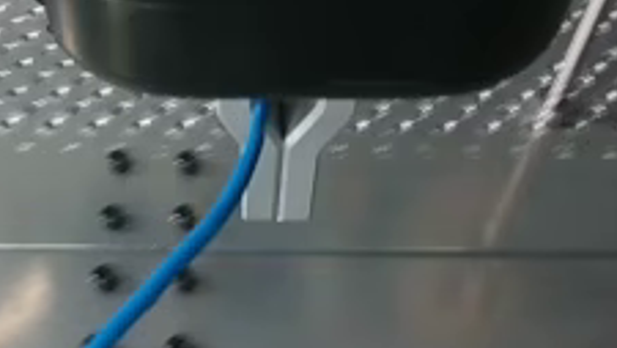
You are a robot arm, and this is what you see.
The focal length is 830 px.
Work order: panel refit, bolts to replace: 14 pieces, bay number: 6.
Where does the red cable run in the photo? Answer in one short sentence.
The cable is blue, not red, and it runs from the dark device down to the lower left.
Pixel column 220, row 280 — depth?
roughly 323 millimetres
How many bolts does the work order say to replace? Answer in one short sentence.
The work order says to replace 14 pieces.
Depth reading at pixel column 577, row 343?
roughly 323 millimetres
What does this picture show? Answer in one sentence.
A dark rounded device with two grey jaws below it and a blue cable is seen over a metal surface with black bolt-like pieces and a patterned area.
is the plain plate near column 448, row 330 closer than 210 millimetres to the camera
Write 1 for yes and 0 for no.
0
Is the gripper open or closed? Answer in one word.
Closed
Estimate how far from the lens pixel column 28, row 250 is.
roughly 323 millimetres
